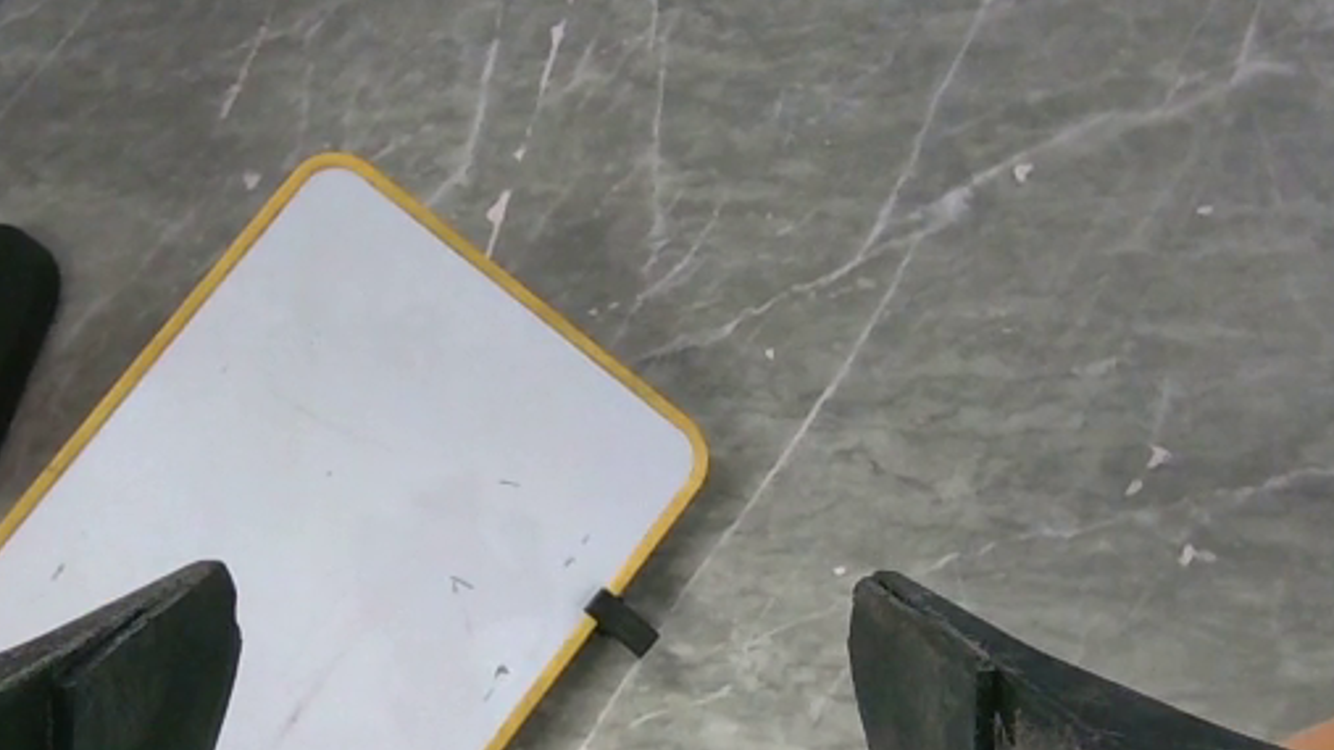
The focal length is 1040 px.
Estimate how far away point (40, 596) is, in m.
0.402
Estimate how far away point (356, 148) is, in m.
0.614
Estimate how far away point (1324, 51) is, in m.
0.444
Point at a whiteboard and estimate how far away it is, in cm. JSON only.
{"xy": [419, 472], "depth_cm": 42.3}
